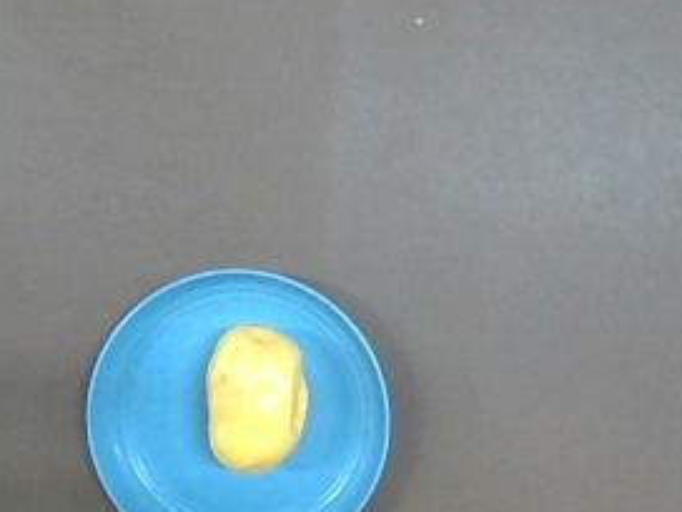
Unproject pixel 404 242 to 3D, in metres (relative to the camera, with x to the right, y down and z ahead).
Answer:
(0.042, -0.008, 0.638)

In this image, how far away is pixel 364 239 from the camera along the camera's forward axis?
640mm

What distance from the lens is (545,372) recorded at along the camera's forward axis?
2.078 feet

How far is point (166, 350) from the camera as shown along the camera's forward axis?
2.116 ft

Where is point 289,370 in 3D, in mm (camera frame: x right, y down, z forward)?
(-32, 72, 610)

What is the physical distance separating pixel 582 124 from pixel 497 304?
0.422 feet

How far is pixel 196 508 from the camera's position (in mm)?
644

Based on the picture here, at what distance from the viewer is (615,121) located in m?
0.63

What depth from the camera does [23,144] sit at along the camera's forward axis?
0.65 m

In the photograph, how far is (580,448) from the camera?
0.63m

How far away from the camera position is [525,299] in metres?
0.63

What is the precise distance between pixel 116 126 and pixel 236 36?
0.322 ft

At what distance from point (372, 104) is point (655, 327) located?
0.773 feet

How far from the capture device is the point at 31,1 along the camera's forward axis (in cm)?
65.2

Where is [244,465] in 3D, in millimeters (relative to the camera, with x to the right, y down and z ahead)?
(-60, 131, 602)

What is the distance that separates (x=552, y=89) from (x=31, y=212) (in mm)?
351

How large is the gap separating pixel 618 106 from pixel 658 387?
185mm

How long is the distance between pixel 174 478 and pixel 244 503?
0.05 m
